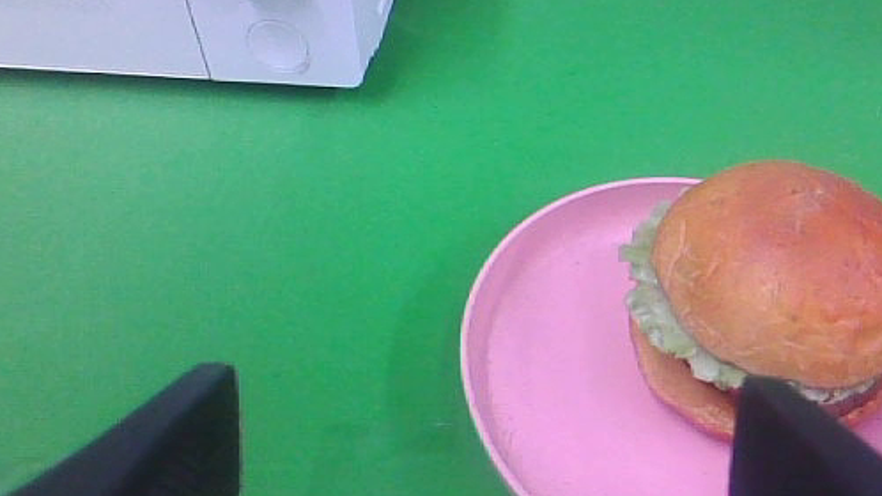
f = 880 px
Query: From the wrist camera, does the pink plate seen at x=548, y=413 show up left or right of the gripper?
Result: Right
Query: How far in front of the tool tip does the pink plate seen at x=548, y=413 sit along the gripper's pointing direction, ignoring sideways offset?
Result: 230 millimetres
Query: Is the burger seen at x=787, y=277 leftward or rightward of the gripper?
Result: Right
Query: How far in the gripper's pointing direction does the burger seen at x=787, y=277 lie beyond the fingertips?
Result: 190 millimetres
